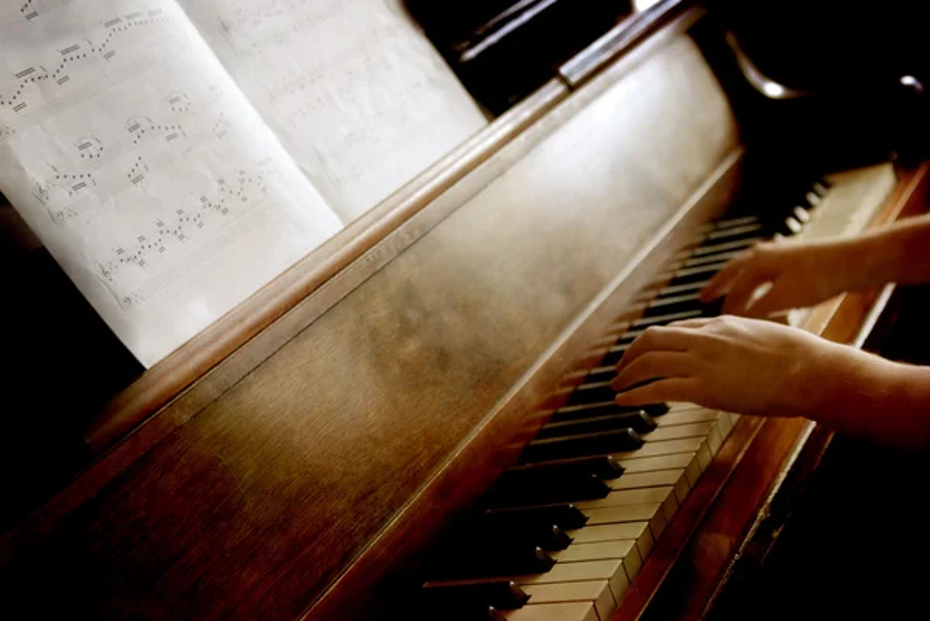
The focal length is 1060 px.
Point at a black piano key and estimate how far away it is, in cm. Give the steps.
Location: (599, 425)
Edges: (537, 434), (653, 420)
Size in the image = sqrt((653 - 537)^2 + (434 - 420)^2) = 117 px
True size: about 8.7 cm
Distance = focal length * true size / size in the image = 1060 * 8.7 / 117 = 78.8 cm
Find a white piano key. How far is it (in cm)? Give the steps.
Location: (583, 575)
Edges: (513, 578), (625, 575)
Size in the image = sqrt((625 - 513)^2 + (578 - 575)^2) = 112 px
True size: about 6.8 cm
Distance = focal length * true size / size in the image = 1060 * 6.8 / 112 = 64.4 cm
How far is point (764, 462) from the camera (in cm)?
75.3
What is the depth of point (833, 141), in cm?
112.4
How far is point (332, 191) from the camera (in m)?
0.776
